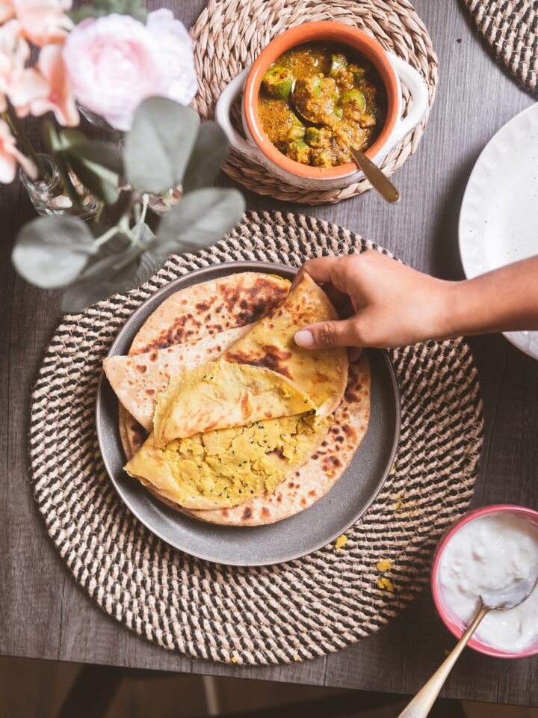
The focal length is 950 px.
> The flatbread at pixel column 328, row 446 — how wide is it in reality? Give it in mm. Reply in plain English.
208 millimetres, roughly.
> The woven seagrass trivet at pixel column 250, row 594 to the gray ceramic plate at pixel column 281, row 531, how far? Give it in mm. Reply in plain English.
Roughly 59 millimetres in a straight line.
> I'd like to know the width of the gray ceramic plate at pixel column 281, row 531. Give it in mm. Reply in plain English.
247 millimetres or so.
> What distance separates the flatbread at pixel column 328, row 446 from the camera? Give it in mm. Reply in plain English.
Around 786 millimetres.
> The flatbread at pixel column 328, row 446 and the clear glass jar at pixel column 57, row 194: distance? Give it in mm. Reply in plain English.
~304 millimetres
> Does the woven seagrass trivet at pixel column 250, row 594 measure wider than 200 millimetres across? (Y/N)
Y
